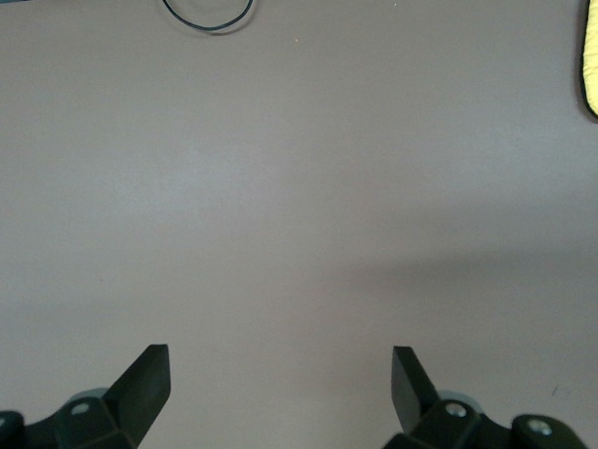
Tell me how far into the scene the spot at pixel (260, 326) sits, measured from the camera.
As far as I can tell, the spot at pixel (260, 326) is 0.607 meters from the camera.
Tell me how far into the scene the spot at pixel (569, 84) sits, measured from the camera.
As far as I can tell, the spot at pixel (569, 84) is 0.558 meters from the camera.
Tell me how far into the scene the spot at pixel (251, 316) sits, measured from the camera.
As far as I can tell, the spot at pixel (251, 316) is 0.606 meters from the camera.
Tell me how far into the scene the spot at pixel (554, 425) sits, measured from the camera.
As far as I can tell, the spot at pixel (554, 425) is 0.094 meters from the camera.
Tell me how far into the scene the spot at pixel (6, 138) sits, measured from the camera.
As far as I can tell, the spot at pixel (6, 138) is 0.606 meters from the camera.
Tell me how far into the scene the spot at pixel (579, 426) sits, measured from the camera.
As far as I can tell, the spot at pixel (579, 426) is 0.594 meters from the camera.
